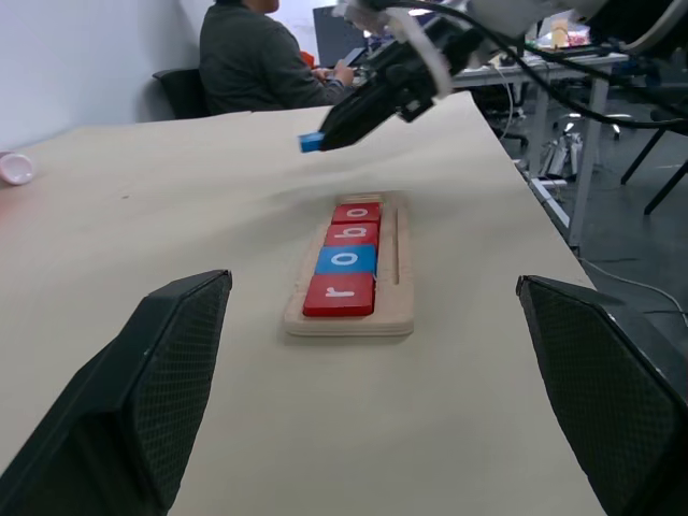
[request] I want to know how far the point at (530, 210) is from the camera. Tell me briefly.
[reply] Looking through the camera, the point at (530, 210) is about 29.2 centimeters away.
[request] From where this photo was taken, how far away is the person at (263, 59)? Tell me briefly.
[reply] The camera sees the person at (263, 59) at a depth of 104.2 centimeters.
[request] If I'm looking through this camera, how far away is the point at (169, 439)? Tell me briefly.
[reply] In camera coordinates, the point at (169, 439) has a depth of 6.7 centimeters.
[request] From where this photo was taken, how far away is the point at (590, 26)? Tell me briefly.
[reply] The z-distance from the camera to the point at (590, 26) is 29.0 centimeters.
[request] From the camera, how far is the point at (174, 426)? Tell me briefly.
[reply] In this image, the depth of the point at (174, 426) is roughly 6.9 centimeters.
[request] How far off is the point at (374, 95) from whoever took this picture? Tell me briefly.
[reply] The distance between the lens and the point at (374, 95) is 31.4 centimeters.
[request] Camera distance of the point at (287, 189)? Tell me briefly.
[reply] The camera is separated from the point at (287, 189) by 36.7 centimeters.
